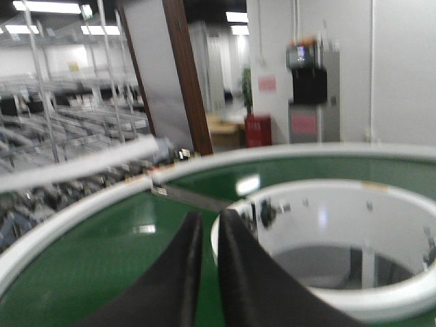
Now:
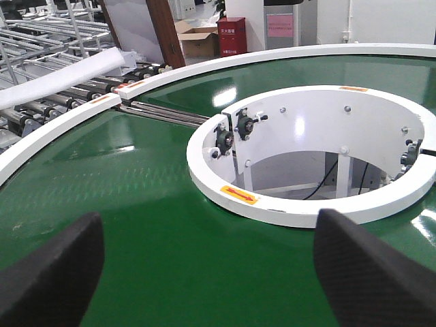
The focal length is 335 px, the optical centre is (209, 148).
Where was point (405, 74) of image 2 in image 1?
[426, 176]
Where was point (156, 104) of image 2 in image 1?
[184, 188]
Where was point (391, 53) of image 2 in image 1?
[411, 155]
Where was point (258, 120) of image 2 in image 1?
[281, 210]
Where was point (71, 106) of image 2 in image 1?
[104, 184]
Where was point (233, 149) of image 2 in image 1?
[256, 237]
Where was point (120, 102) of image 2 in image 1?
[151, 184]
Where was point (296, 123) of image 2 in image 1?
[318, 216]
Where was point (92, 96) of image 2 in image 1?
[125, 177]
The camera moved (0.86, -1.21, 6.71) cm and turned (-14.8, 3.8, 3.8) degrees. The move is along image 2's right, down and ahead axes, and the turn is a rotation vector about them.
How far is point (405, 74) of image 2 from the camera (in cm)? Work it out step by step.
In image 1: (426, 176)
Lens distortion: small
Without the rotation = (426, 176) rotated by (14.8, -3.8, -3.8) degrees = (398, 76)
Parallax in x = 398 - 405 = -7 px, too small to triangulate
Depth ≈ 118.7 cm
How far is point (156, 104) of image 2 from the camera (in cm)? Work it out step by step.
In image 1: (184, 188)
Lens distortion: small
Without the rotation = (184, 188) rotated by (14.8, -3.8, -3.8) degrees = (161, 103)
Parallax in x = 161 - 156 = 5 px, too small to triangulate
Depth ≈ 127.1 cm
